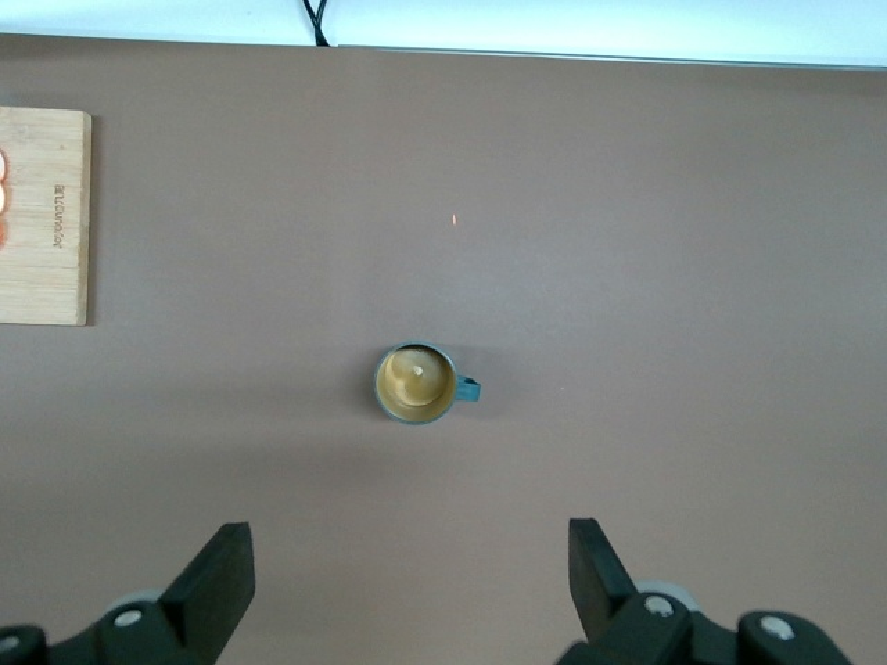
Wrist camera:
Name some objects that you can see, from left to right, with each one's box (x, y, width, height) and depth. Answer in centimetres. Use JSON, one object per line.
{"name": "wooden cutting board", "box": [0, 107, 91, 219], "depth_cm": 58.7}
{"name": "blue mug", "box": [374, 341, 107, 83], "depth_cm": 61.5}

